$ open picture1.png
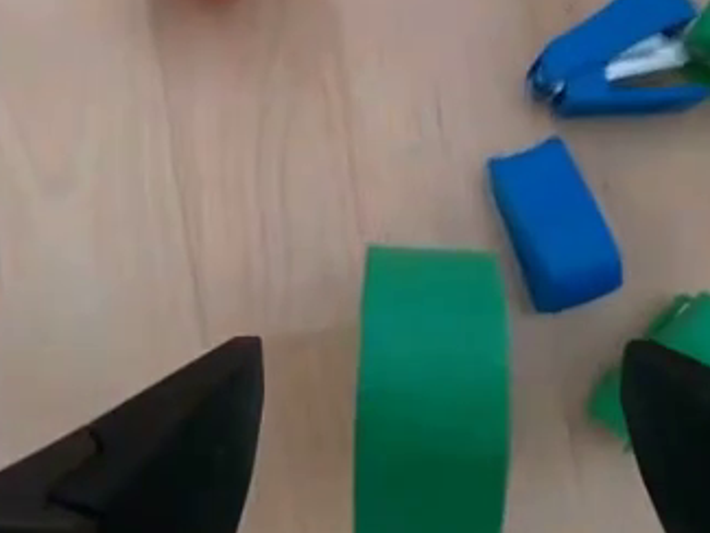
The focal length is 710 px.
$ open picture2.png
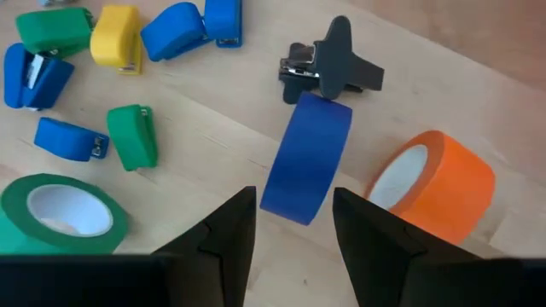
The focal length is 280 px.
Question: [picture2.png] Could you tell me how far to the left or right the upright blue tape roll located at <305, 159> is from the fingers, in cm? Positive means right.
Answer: 0.3

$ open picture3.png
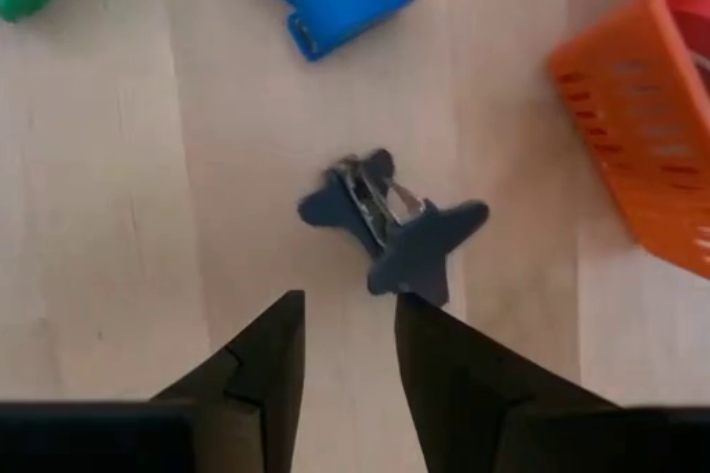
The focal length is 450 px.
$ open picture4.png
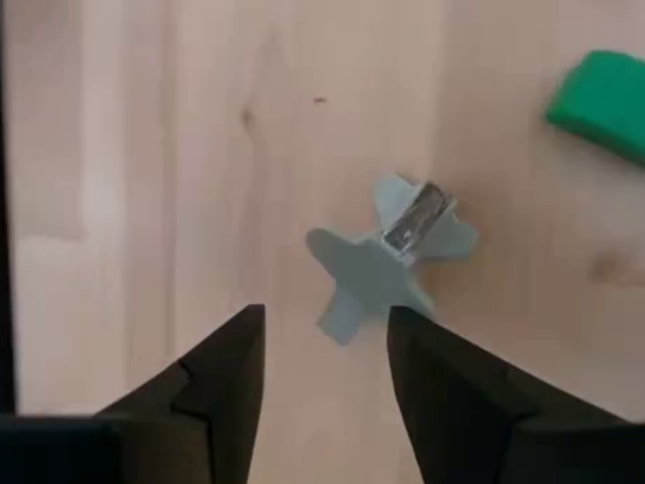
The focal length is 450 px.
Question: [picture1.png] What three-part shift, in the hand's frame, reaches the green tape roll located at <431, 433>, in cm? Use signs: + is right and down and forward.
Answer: -0.3, 1.0, -0.2

